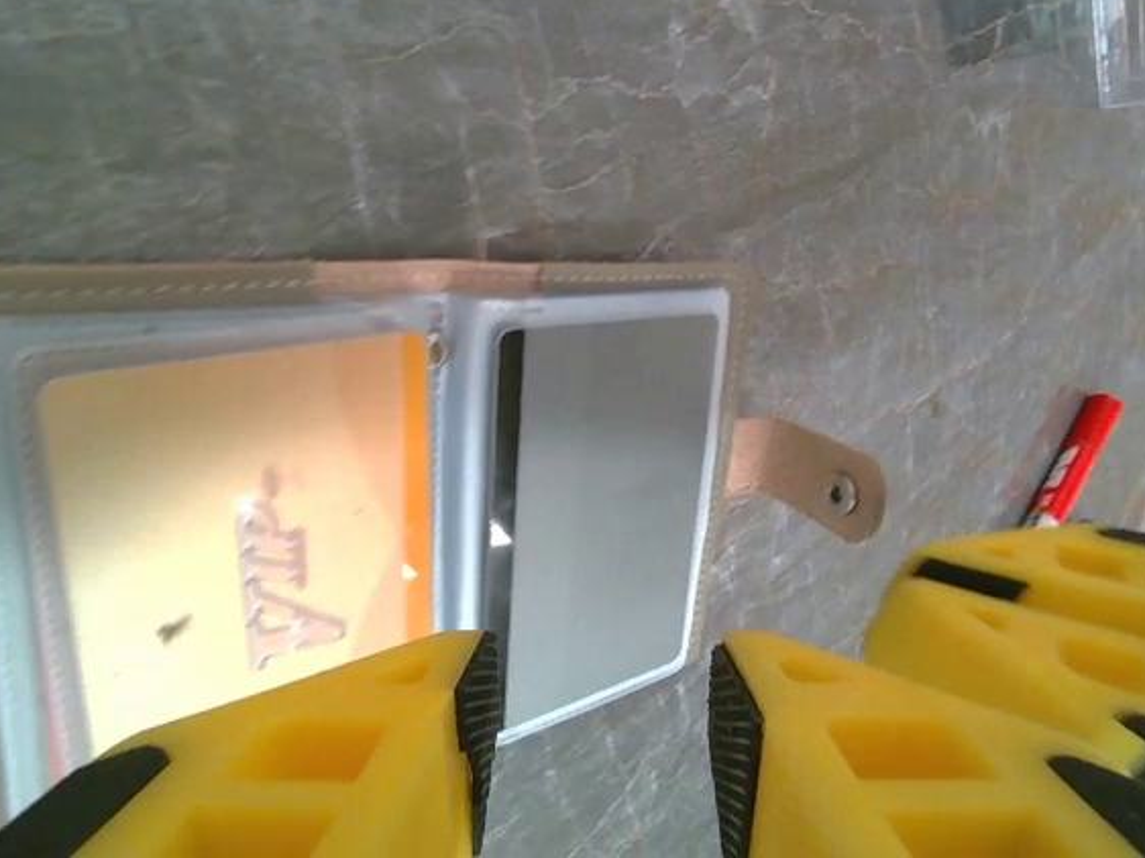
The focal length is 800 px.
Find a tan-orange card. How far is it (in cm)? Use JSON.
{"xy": [243, 496], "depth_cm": 11.7}
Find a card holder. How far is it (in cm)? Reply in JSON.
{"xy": [573, 388], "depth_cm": 15.8}
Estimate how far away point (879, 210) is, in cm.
23.9
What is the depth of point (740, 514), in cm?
22.6
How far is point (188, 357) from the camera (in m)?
0.111
